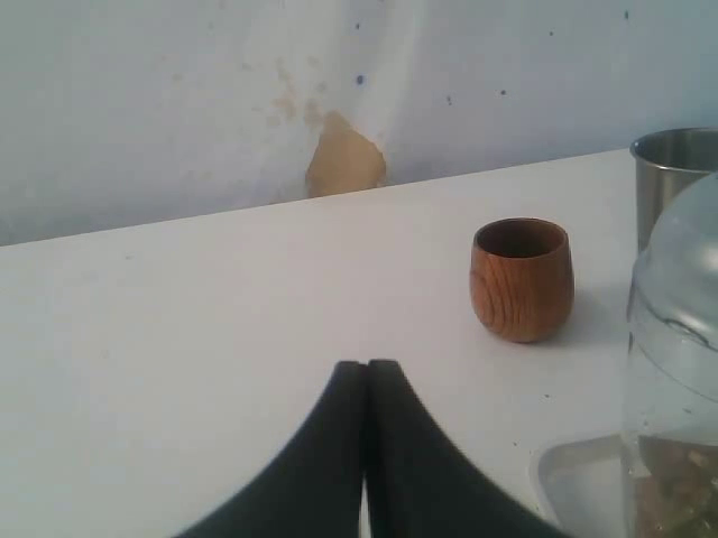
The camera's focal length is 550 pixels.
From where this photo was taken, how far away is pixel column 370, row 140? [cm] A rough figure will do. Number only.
74
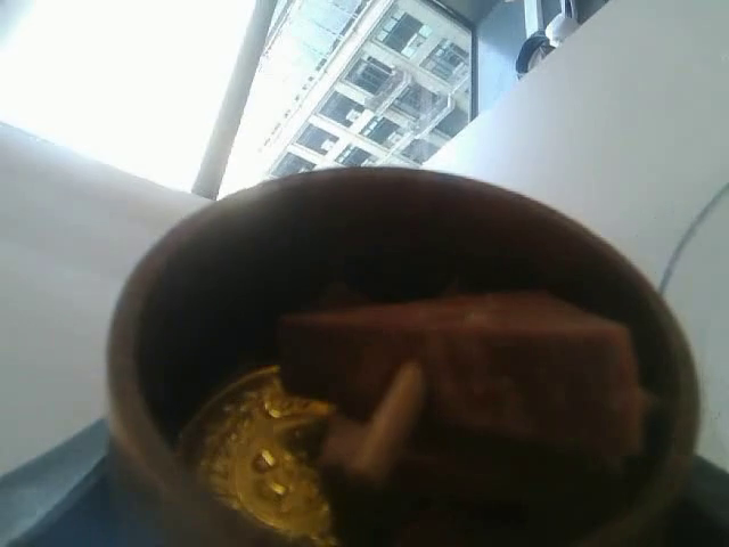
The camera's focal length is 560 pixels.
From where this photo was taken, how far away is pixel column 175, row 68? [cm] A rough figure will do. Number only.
125
